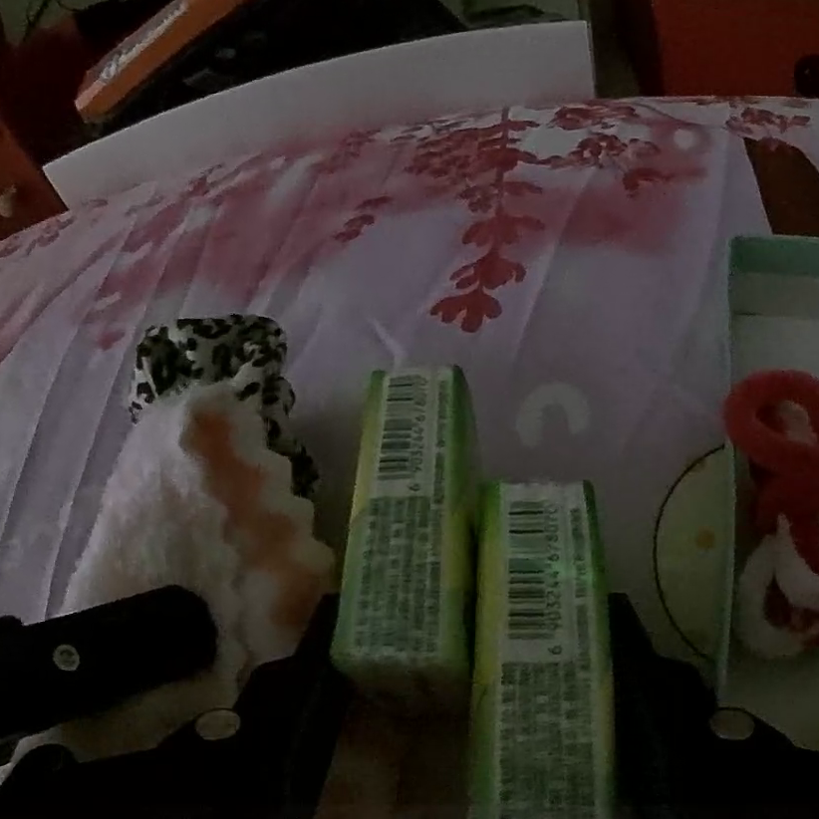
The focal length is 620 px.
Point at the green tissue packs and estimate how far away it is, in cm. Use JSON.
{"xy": [459, 572], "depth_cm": 10.3}
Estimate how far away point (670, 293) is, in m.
0.191
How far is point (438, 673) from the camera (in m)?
0.095
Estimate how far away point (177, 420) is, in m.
0.127
